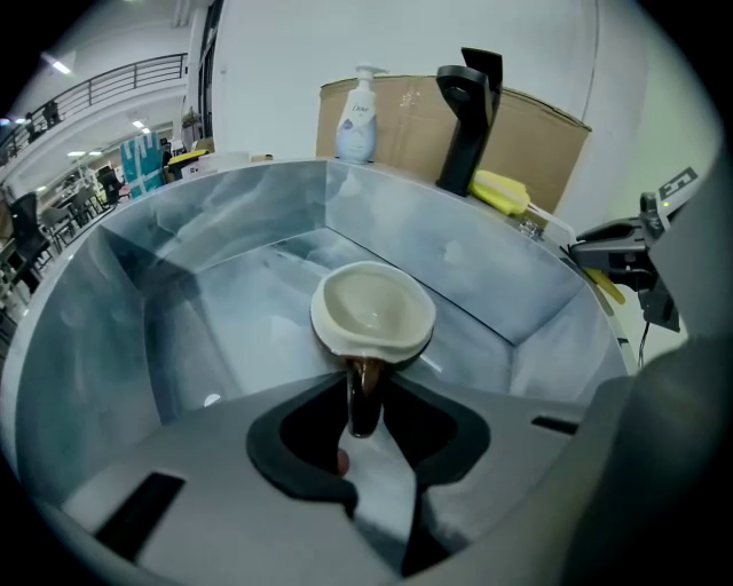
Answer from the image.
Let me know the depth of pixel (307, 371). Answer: 13.9 cm
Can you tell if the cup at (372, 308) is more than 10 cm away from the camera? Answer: Yes
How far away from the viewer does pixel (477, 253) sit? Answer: 18.5 cm
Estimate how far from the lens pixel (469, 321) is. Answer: 22.2 cm
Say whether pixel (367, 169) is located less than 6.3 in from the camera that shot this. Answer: No
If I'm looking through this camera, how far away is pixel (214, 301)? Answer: 16.5 cm
